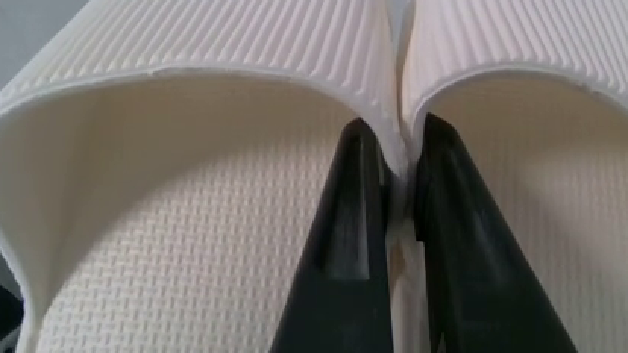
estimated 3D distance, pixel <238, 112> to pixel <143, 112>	2.9 centimeters
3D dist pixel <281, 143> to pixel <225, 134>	1.8 centimeters
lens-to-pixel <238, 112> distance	15.6 centimeters
